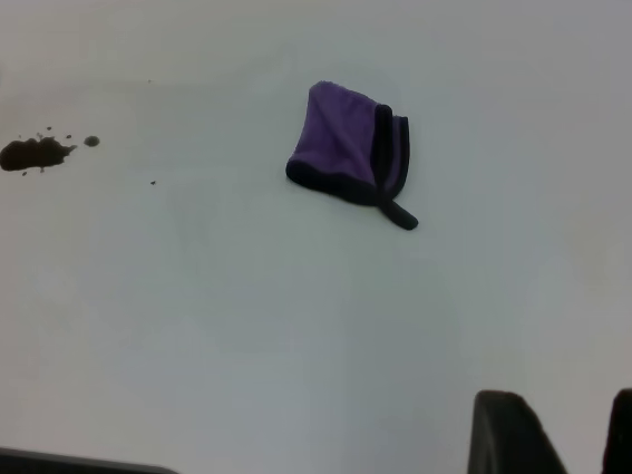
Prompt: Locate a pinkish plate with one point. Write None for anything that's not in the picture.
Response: None

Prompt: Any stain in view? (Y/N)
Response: Y

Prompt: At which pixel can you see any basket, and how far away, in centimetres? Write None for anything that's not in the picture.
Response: None

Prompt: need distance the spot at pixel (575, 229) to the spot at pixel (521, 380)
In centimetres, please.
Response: 15.3 cm

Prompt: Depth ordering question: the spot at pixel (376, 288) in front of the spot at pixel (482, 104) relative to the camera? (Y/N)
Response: Y

